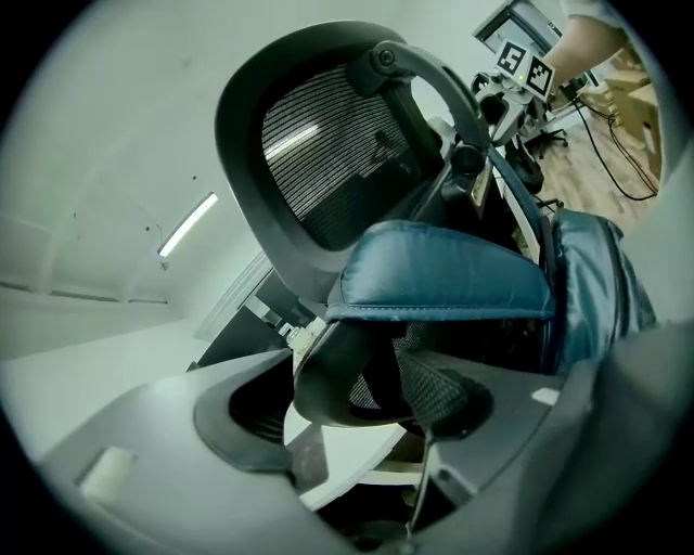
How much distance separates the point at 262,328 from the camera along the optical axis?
0.825 metres

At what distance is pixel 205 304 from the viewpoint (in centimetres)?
235.5

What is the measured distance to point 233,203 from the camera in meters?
2.571

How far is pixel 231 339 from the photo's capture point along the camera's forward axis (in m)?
0.733

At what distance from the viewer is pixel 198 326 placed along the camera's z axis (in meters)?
2.253

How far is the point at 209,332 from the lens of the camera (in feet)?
7.686
